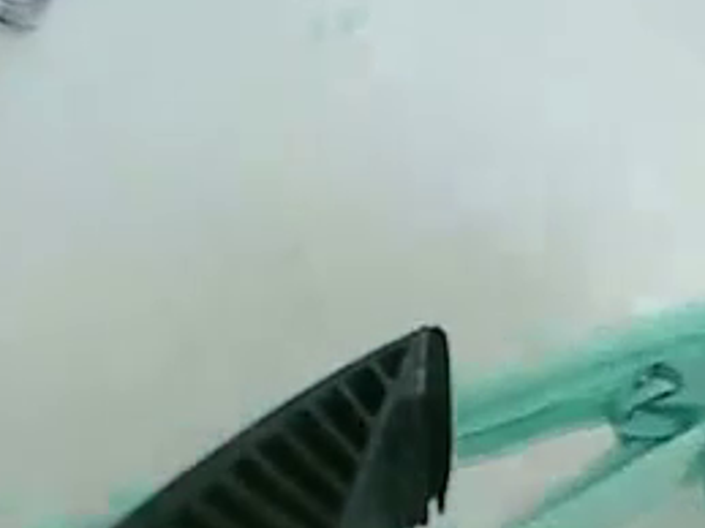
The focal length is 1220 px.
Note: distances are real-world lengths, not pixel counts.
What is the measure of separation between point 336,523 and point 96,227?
1.185 ft

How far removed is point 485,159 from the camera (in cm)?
42.9

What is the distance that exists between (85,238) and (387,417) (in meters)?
0.345

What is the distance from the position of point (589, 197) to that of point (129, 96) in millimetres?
182

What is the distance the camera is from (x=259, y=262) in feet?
1.412

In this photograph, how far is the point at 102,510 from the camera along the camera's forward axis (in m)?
0.400

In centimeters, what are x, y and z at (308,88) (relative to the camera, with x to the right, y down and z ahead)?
(-1.6, -6.6, 46.3)

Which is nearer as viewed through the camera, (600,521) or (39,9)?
(600,521)

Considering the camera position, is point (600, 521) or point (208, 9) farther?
point (208, 9)

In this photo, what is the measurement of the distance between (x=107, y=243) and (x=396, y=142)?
0.350 feet

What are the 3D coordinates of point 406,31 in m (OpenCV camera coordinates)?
(0.020, -0.089, 0.466)

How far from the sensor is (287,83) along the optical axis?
467 mm

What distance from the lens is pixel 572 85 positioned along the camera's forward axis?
1.432 ft

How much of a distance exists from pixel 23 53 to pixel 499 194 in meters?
0.205

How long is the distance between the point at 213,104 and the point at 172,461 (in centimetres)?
13.8

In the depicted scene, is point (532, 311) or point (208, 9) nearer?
point (532, 311)

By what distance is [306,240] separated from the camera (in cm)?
43.0

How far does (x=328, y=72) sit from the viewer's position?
465 millimetres

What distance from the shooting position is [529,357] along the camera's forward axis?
38.8 cm

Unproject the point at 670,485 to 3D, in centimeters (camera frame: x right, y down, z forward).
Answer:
(9.3, 6.5, 35.7)

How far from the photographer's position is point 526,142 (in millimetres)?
429
